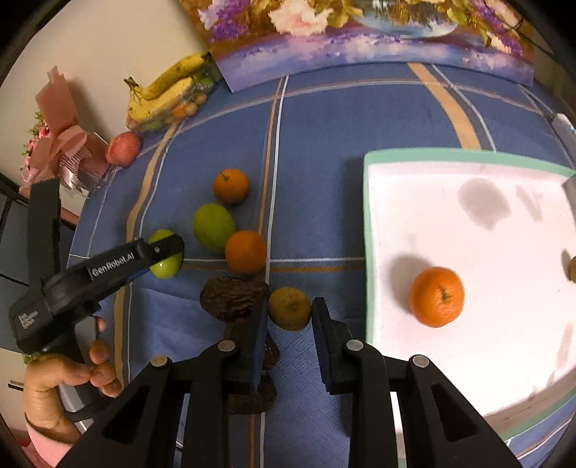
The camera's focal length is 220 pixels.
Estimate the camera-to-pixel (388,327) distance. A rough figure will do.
13 centimeters
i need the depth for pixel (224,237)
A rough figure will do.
18 centimeters
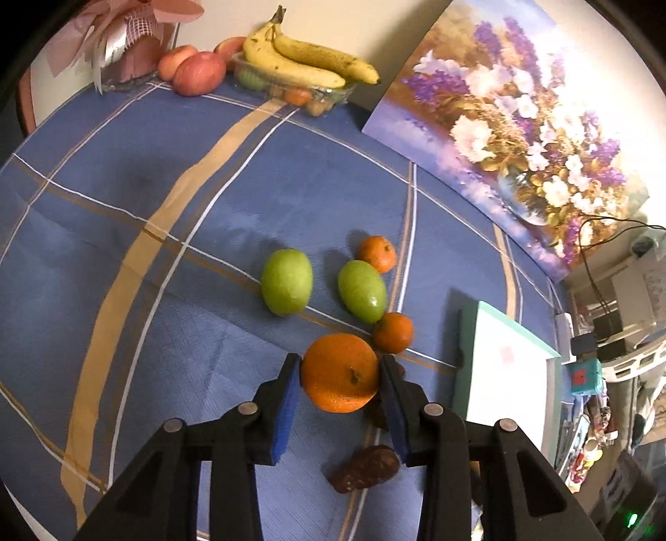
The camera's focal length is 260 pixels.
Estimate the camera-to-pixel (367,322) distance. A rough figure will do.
21 centimeters
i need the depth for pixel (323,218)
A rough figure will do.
24 centimeters
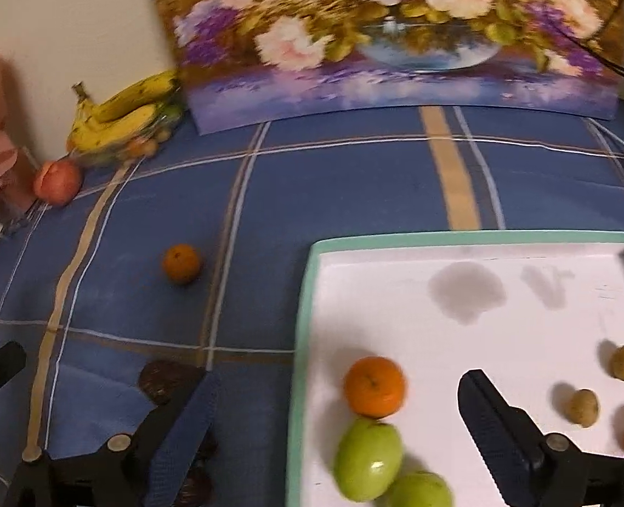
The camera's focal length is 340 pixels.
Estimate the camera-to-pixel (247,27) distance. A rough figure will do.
32 centimeters
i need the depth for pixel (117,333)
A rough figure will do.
27 centimeters
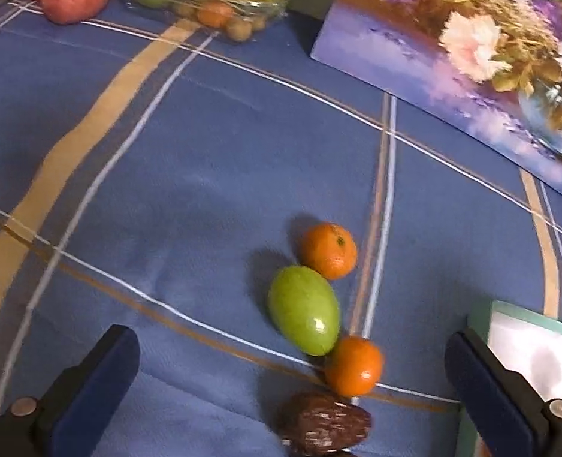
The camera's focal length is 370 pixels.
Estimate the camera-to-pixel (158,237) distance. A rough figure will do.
22 centimeters
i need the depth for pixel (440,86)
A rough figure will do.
35 centimeters
